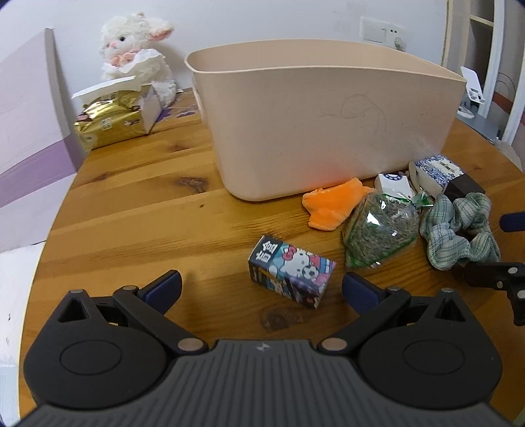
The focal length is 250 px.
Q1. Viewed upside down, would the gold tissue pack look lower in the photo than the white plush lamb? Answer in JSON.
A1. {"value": "no"}

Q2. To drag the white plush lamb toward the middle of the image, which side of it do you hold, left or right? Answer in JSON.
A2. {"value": "right"}

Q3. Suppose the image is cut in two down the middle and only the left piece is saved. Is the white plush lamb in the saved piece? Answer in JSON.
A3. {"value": "yes"}

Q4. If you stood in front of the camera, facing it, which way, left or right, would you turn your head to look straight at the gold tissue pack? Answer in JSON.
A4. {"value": "right"}

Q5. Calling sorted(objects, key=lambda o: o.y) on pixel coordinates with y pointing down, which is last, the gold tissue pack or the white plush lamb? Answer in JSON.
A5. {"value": "the gold tissue pack"}

